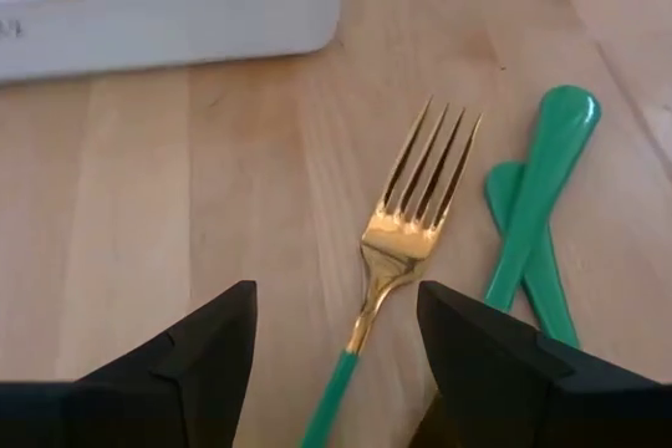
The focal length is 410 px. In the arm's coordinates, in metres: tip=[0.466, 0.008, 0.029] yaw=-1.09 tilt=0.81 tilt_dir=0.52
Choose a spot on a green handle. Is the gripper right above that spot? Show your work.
Green handle: pixel (332, 396)
Spot straight below the gripper: (342, 325)
Offset right in the image ~ -0.004 m
Offset up in the image ~ -0.023 m
Image right, in the arm's axes = (cos(yaw), sin(yaw)) = (cos(-1.09), sin(-1.09)) = (0.462, -0.887)
Image up, in the arm's axes = (-sin(yaw), cos(yaw)) = (0.887, 0.462)
Move = offset right * image right + offset up * image up = -0.004 * (0.462, -0.887) + (-0.023) * (0.887, 0.462) = (-0.022, -0.007) m
New position = tip + move = (0.466, 0.008) + (-0.022, -0.007) = (0.444, 0.001) m
Distance to move = sqrt((-0.022)**2 + (-0.007)**2) = 0.023 m
Lined up (within 0.02 m)? 0.023 >= 0.02, so no
